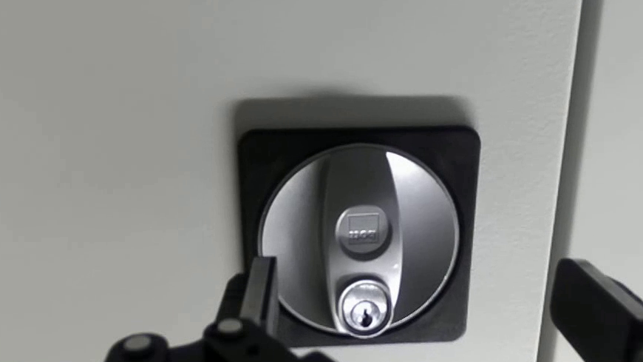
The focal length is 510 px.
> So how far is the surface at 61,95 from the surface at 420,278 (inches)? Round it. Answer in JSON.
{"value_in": 6}
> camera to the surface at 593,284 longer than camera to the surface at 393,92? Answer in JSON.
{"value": false}
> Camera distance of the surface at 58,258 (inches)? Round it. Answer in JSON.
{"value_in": 7}
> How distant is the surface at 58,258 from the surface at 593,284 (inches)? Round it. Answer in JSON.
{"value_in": 7}
